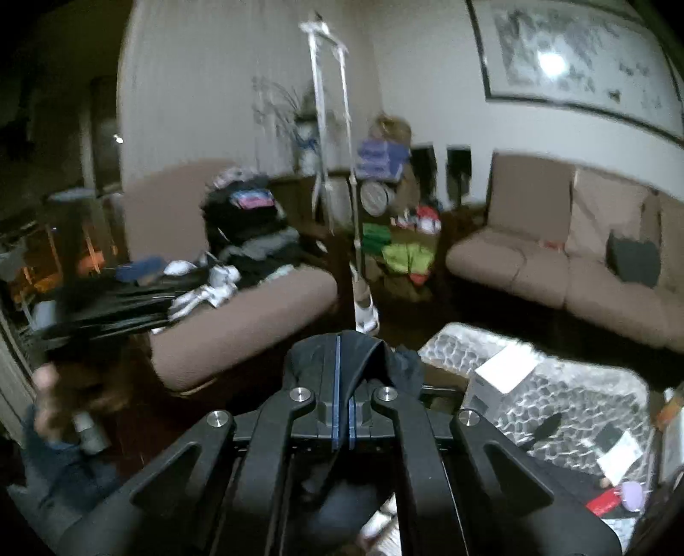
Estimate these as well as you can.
Q1. Under 30 cm from the camera, the white box at x=500, y=377? Yes or no?
A1. No

Q2. Depth to the spot at x=178, y=230, please. Give it in cm. Digits only.
A2. 100.6

Q3. What's the z-distance of the spot at x=471, y=83 from the camera, in cm? Digits only.
A3. 132.6

Q4. Depth comparison between the spot at x=456, y=106 and the spot at x=294, y=409: which is farther?
A4. spot at x=456, y=106

Q5. What's the depth of the spot at x=313, y=106 in this frame, in cm? Digits only.
A5. 123.2

